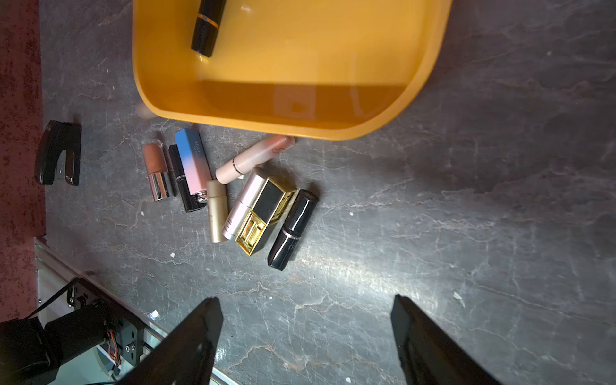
Prompt: Along the gripper frame's vertical axis, how far is the pale pink tube at pixel 257,157 from where the gripper points?
Response: up 0.019 metres

Prompt: For the next grasp on the shiny black tube at pixel 293,229, shift left or shift right?
Response: left

Prompt: How far must the end effector move forward until its tips are level with the square gold case at pixel 263,217?
Response: 0.109 metres

Prompt: Question for the scene: gripper goes 0.1 metres ahead in its facing direction — is the pale pink tube at pixel 257,157 still beyond it?
Response: yes

